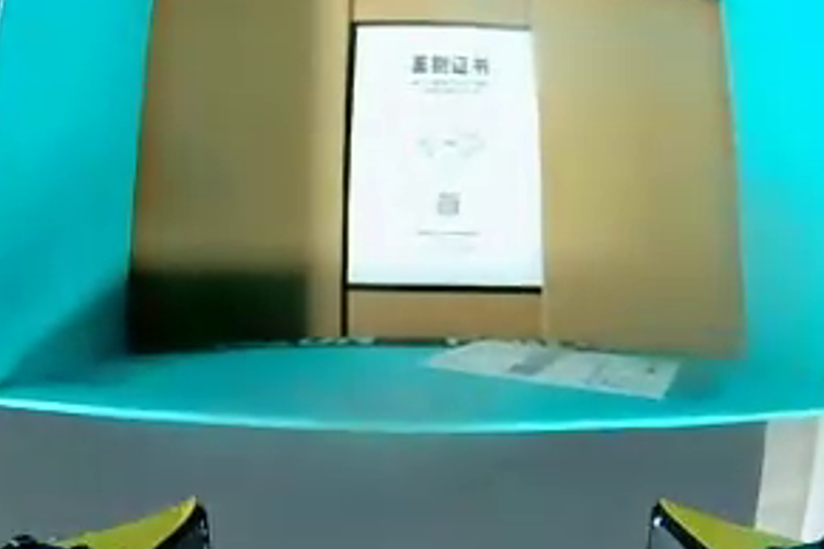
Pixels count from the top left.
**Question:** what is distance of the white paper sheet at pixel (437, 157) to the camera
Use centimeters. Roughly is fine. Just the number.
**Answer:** 35

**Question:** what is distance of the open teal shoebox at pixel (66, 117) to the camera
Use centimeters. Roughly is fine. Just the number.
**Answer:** 25

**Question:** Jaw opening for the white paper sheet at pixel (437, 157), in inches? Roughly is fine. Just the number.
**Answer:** 4

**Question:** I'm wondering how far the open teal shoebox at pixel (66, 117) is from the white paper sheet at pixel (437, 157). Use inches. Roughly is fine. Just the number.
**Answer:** 8

